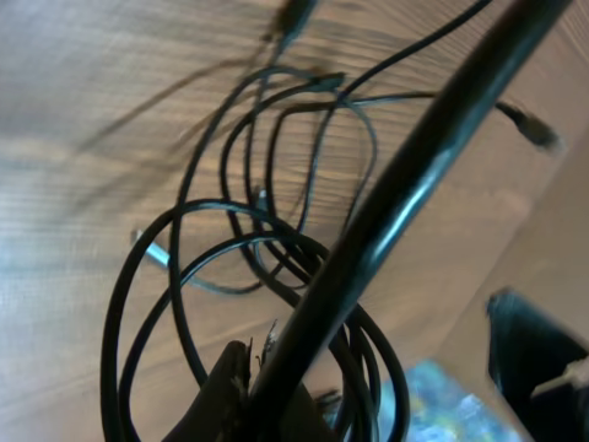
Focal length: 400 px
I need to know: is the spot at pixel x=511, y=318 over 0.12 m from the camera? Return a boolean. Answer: True
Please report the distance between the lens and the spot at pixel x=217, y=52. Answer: 0.221 m.
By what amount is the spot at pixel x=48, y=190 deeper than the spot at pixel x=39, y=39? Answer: 0.034 m.
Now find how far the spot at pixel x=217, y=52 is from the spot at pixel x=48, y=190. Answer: 0.119 m.
